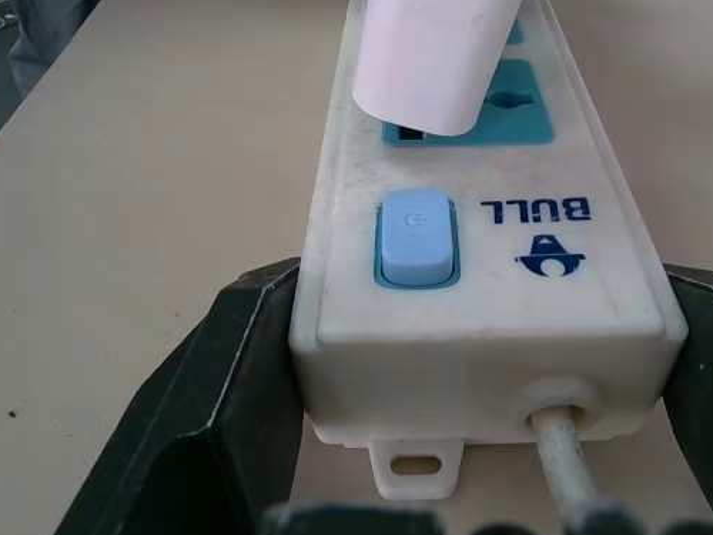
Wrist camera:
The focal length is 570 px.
Judging by the image, how wide do you think the blue switch at pixel (417,224) is (centimeters)?

1.1 cm

Need depth of the blue switch at pixel (417,224) from the camera.
[a] 4.9 cm
[b] 2.8 cm
[c] 8.6 cm

c

